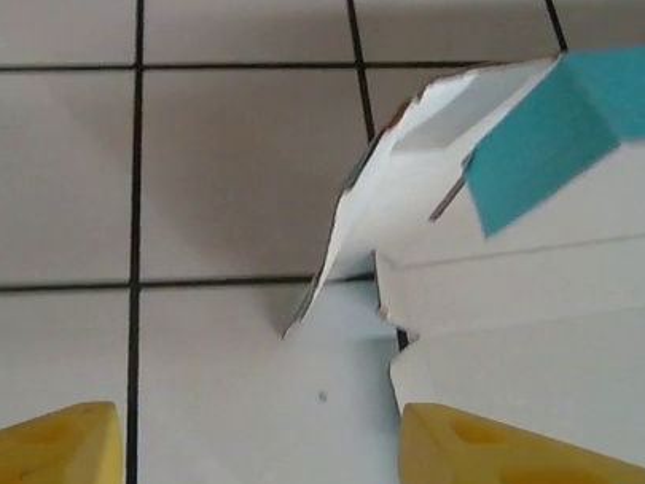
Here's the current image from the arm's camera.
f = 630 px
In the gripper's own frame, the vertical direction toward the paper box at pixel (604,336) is down.
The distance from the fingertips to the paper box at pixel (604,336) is 20.0 cm.
